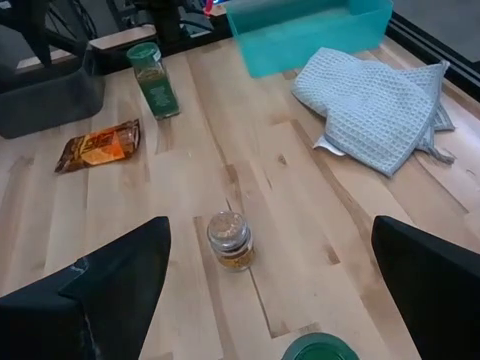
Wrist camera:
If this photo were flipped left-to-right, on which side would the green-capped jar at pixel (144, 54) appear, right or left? right
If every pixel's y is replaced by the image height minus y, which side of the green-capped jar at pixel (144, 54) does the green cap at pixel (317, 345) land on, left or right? right
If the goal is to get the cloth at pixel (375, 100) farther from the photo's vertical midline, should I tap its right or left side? left
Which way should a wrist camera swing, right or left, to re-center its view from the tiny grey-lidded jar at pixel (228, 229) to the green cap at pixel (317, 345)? right
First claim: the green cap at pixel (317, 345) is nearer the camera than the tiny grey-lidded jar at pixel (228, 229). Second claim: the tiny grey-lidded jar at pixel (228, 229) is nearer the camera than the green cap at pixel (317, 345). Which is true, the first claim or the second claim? the first claim
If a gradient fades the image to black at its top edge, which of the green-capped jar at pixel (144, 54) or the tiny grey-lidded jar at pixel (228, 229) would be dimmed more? the green-capped jar
